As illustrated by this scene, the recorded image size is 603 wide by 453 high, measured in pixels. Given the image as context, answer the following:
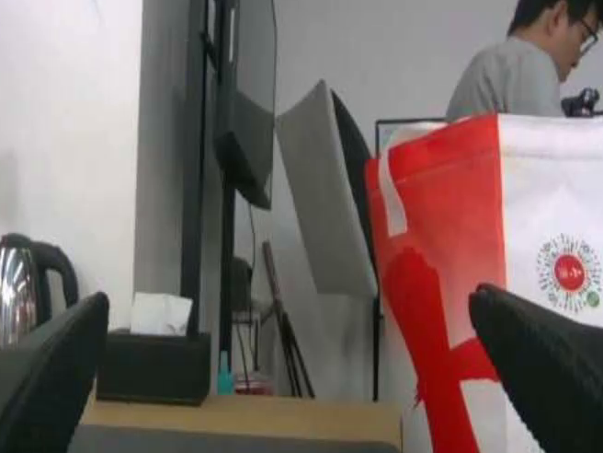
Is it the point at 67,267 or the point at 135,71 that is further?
the point at 135,71

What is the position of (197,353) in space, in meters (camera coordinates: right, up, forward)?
(-0.198, -0.181, 0.828)

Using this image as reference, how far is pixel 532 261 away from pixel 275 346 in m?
3.215

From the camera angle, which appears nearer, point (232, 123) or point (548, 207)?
point (548, 207)

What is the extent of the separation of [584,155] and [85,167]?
0.912 metres

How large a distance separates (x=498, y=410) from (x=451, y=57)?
11.167 ft

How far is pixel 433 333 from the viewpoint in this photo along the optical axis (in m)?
0.401

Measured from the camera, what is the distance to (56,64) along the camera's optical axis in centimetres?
97.6

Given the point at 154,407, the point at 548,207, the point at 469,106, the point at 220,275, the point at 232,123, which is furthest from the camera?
the point at 220,275

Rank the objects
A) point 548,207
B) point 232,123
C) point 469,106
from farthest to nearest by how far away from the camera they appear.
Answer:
1. point 469,106
2. point 232,123
3. point 548,207

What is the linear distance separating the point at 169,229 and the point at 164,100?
0.247 metres

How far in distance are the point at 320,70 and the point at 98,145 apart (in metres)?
2.764

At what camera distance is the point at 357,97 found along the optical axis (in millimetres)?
3516

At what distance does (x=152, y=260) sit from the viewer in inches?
40.71

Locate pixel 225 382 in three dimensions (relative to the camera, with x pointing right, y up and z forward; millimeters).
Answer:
(-214, -331, 1231)

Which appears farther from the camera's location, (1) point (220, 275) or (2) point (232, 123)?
(1) point (220, 275)

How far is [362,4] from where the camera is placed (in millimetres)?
3570

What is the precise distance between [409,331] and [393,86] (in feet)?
10.607

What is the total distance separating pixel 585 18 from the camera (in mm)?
1414

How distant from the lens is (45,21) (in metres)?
0.985

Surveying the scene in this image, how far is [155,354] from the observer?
82.1 centimetres

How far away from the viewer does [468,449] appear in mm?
370

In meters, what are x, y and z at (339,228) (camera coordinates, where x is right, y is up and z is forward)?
(0.164, -0.012, 2.004)
